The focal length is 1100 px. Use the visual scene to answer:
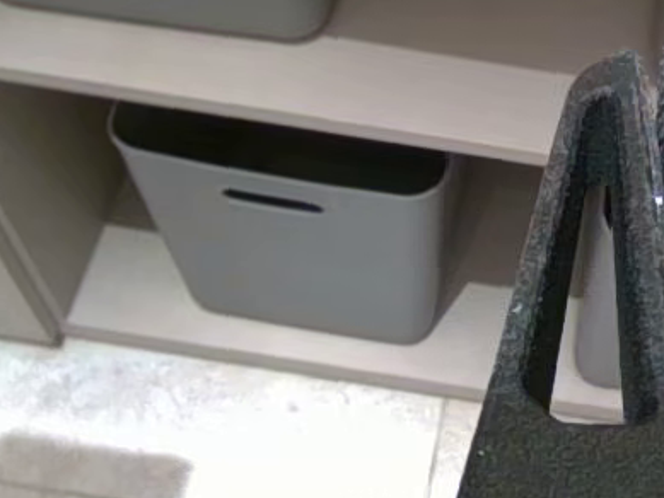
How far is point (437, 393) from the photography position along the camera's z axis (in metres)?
1.102

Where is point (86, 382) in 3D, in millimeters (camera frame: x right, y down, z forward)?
(-224, 123, 1136)

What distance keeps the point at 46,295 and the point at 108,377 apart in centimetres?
11.5

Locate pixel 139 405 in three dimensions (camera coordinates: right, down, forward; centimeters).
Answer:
(-17.4, 14.4, 112.3)

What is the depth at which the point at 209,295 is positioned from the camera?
1.076 m

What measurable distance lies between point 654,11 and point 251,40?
273mm

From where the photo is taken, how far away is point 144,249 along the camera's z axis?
115.6 cm

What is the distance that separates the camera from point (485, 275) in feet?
3.659

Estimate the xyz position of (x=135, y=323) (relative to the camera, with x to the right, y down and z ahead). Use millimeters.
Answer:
(-178, 67, 1121)

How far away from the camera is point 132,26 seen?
766 millimetres

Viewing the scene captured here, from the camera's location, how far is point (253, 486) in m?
1.076

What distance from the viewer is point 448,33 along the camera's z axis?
75.5 centimetres

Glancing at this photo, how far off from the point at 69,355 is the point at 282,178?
0.403 m

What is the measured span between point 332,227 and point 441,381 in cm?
26.1

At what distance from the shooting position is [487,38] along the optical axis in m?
0.750

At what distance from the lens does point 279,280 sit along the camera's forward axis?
39.46 inches
